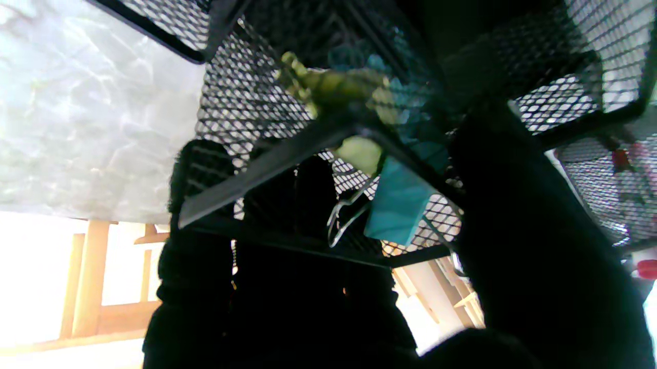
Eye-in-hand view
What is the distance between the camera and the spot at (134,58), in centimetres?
The camera is 12.8 cm from the spot at (134,58).
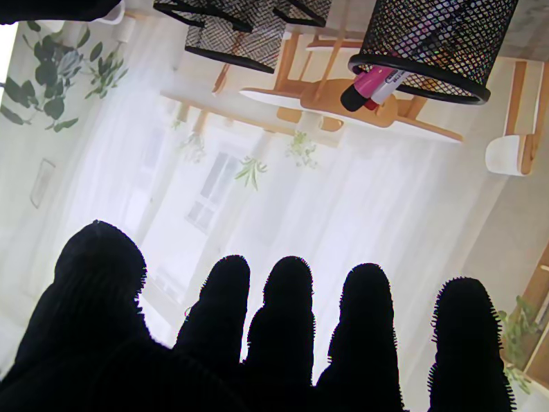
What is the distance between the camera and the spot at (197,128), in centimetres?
The camera is 80.8 cm from the spot at (197,128).
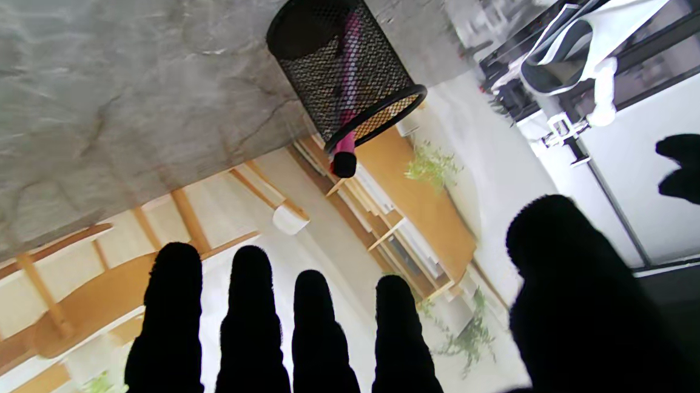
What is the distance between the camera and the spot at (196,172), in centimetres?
The camera is 43.6 cm from the spot at (196,172).
